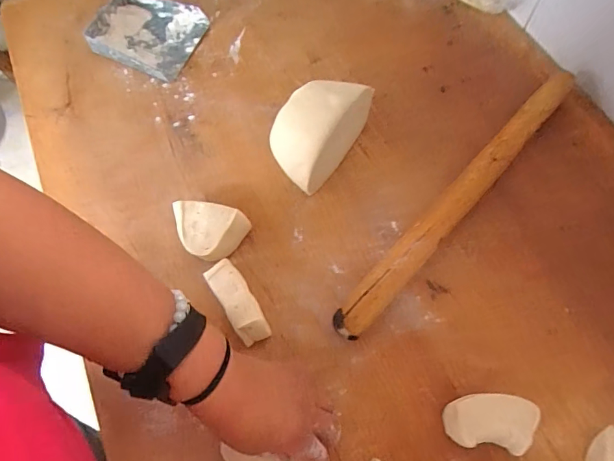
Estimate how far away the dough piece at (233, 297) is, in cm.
48.2
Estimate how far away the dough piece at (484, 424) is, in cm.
42.8
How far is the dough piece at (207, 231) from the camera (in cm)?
52.1
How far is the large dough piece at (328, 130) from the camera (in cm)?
56.1
